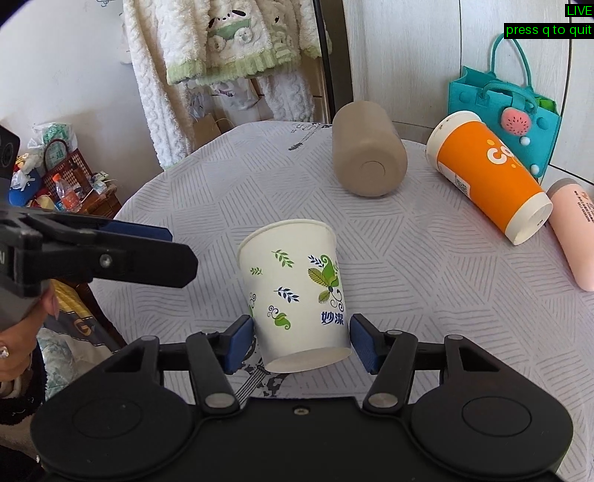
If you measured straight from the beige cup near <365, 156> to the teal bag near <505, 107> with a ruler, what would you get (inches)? 20.5 inches.
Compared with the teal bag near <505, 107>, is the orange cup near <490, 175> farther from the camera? No.
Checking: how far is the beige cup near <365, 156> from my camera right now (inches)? 9.2 inches.
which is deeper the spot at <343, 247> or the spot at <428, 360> The spot at <343, 247>.
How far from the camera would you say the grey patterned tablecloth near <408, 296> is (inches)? 7.7 inches.
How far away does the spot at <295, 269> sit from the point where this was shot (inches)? 5.4 inches.
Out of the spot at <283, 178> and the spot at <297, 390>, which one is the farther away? The spot at <283, 178>.
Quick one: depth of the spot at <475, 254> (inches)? 8.2 inches.
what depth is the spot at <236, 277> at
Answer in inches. 9.1 inches.
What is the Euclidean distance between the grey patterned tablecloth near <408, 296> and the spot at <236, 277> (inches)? 5.6 inches.
